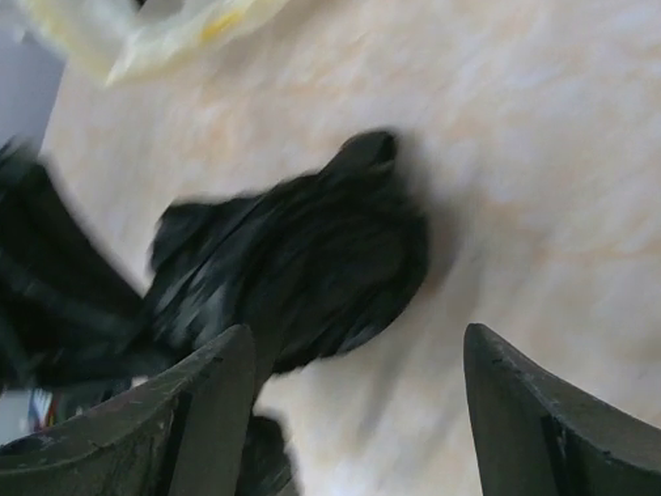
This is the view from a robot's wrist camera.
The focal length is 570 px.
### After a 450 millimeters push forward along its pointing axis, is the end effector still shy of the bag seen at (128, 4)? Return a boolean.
false

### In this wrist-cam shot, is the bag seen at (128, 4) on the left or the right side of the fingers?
left

